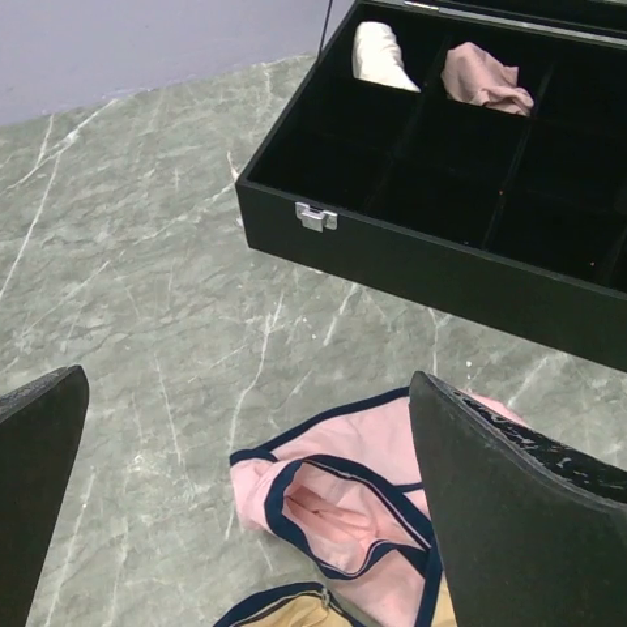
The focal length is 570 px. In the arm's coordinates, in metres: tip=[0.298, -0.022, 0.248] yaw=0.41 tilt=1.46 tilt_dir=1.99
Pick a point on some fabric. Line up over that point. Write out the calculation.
Fabric: pixel (375, 59)
Spot straight below the gripper: (292, 532)
Offset right in the image ~ 0.080 m
Offset up in the image ~ 0.393 m
Image right, in the arm's axes = (cos(yaw), sin(yaw)) = (cos(0.41), sin(0.41)) = (0.917, 0.399)
Image up, in the arm's axes = (-sin(yaw), cos(yaw)) = (-0.399, 0.917)
Move = offset right * image right + offset up * image up = 0.080 * (0.917, 0.399) + 0.393 * (-0.399, 0.917) = (-0.083, 0.392) m
New position = tip + move = (0.298, -0.022) + (-0.083, 0.392) = (0.215, 0.370) m
Distance to move = sqrt((-0.083)**2 + 0.392**2) = 0.401 m
Already lined up (within 0.02 m)? 0.401 >= 0.02, so no
